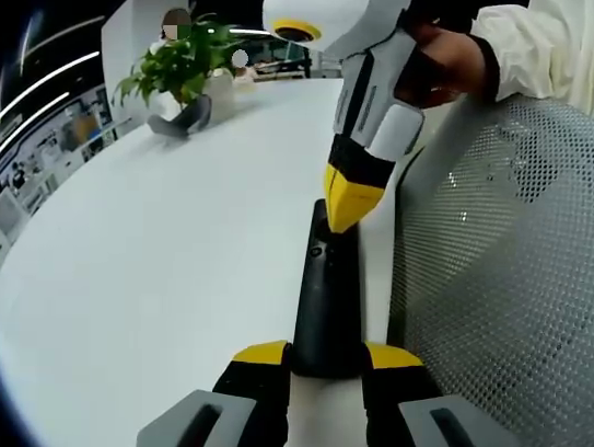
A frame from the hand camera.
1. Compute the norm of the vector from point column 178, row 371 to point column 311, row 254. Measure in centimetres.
13.3 centimeters.
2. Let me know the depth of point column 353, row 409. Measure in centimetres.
9.6 centimeters.
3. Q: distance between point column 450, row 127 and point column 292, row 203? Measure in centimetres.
17.5 centimeters.
